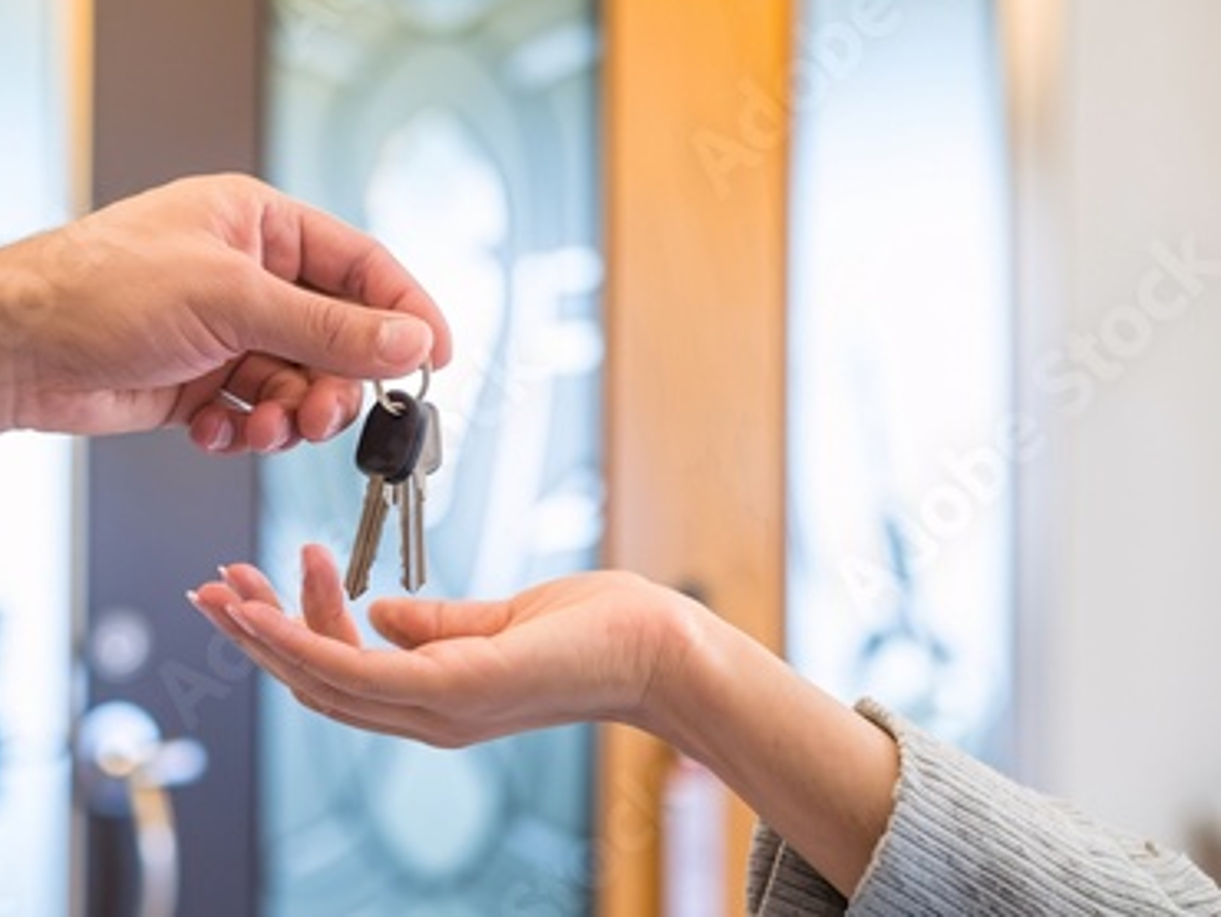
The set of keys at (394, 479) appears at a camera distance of 86 centimeters.
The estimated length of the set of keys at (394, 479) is 8 centimeters.
